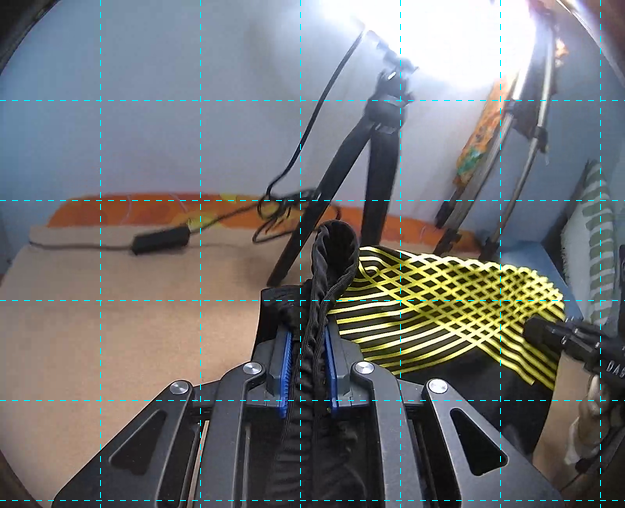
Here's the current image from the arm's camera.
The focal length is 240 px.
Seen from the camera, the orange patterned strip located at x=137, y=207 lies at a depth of 11 in.
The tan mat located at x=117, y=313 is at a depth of 6 in.
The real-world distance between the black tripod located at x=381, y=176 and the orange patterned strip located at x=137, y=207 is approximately 12 in.
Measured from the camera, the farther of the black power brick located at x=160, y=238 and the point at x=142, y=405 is the black power brick located at x=160, y=238.
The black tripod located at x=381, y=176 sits 7 in from the camera.
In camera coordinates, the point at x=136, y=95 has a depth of 8 in.
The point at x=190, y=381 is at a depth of 5 in.
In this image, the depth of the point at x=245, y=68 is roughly 8 in.
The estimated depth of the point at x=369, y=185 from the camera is 7 in.
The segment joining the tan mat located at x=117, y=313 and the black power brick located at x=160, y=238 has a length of 4 in.
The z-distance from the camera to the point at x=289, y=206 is 8 in.
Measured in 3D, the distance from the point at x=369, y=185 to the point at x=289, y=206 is 3 in.
